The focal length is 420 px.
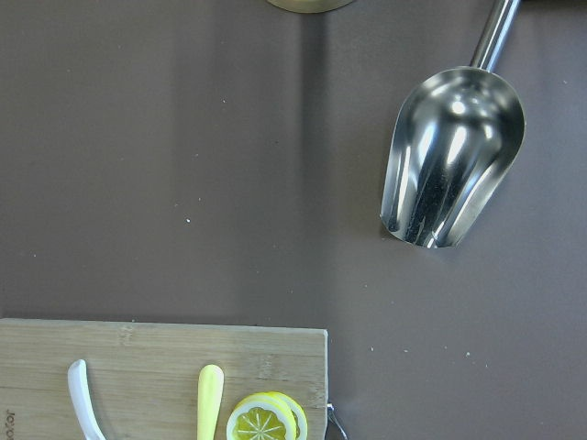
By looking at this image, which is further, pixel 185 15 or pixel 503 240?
pixel 185 15

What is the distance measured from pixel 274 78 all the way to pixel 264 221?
0.442 ft

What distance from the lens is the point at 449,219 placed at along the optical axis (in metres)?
0.35

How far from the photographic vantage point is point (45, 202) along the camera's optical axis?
42.8cm

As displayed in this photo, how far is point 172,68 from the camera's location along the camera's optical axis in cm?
41.3

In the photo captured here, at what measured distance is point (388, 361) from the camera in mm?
373

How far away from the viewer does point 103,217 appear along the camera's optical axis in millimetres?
418

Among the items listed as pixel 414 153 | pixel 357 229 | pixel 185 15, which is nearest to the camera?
pixel 414 153

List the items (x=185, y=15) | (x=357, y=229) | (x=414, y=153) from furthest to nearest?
(x=185, y=15) → (x=357, y=229) → (x=414, y=153)

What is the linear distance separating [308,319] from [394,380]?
0.300ft

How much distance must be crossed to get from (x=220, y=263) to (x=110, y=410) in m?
0.17

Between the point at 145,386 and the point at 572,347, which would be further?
the point at 145,386

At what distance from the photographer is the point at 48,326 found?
1.329 ft

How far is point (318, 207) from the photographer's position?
0.39 metres

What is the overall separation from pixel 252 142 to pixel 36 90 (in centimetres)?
23.7

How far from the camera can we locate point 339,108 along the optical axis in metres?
0.39

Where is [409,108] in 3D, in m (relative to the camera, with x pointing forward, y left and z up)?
(0.343, -0.093, 0.089)

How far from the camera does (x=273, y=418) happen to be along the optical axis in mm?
357

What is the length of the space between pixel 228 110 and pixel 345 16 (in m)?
0.14

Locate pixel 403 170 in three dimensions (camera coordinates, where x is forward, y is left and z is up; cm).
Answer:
(35.2, -9.0, 4.0)

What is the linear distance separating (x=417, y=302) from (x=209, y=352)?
19.0cm

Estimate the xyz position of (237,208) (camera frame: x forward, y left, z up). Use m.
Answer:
(0.399, 0.054, 0.010)

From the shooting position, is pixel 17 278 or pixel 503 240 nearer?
pixel 503 240
